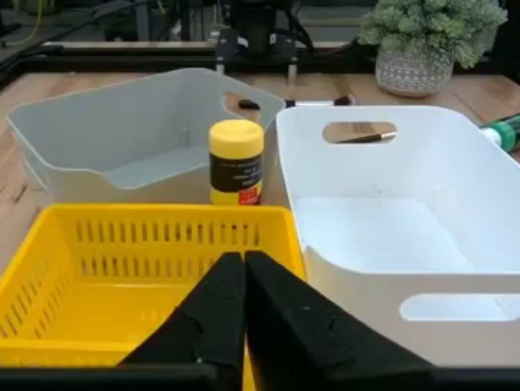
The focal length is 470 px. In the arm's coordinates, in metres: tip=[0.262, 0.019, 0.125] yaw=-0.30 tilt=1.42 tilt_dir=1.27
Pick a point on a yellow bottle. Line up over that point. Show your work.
Yellow bottle: at (236, 136)
Where the gripper would land: below the picture
Error right in the picture ≈ 0.007 m
Error up in the picture ≈ 0.178 m
Picture right, in the arm's axes = (cos(yaw), sin(yaw)) = (cos(-0.30), sin(-0.30)) = (0.955, -0.296)
Picture up, in the arm's axes = (-sin(yaw), cos(yaw)) = (0.296, 0.955)
Move = error right × picture right + error up × picture up = 0.007 × (0.955, -0.296) + 0.178 × (0.296, 0.955) = (0.059, 0.168) m
New position = tip + move = (0.262, 0.019) + (0.059, 0.168) = (0.321, 0.187) m
Length of the move = √(0.059² + 0.168²) = 0.178 m
Lined up before moving (within 0.02 m)? 0.178 ≥ 0.02, so no
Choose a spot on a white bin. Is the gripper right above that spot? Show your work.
White bin: at (454, 254)
Where the gripper would land: below the picture
Error right in the picture ≈ 0.161 m
Error up in the picture ≈ 0.182 m
Picture right, in the arm's axes = (cos(yaw), sin(yaw)) = (cos(-0.30), sin(-0.30)) = (0.955, -0.296)
Picture up, in the arm's axes = (-sin(yaw), cos(yaw)) = (0.296, 0.955)
Move = error right × picture right + error up × picture up = 0.161 × (0.955, -0.296) + 0.182 × (0.296, 0.955) = (0.208, 0.126) m
New position = tip + move = (0.262, 0.019) + (0.208, 0.126) = (0.470, 0.145) m
Length of the move = √(0.208² + 0.126²) = 0.243 m
Lined up (within 0.02 m)? 0.243 ≥ 0.02, so no
